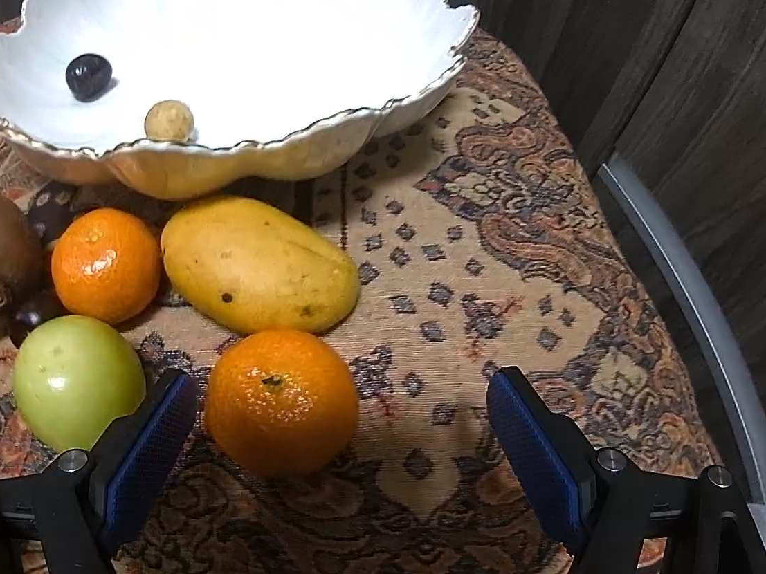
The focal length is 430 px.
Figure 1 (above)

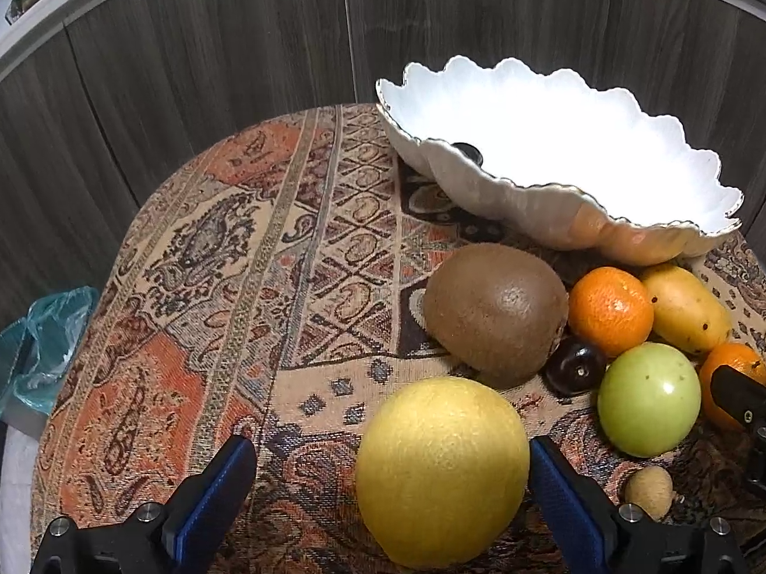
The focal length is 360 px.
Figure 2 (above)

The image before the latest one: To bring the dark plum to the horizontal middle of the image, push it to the right.
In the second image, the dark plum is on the right.
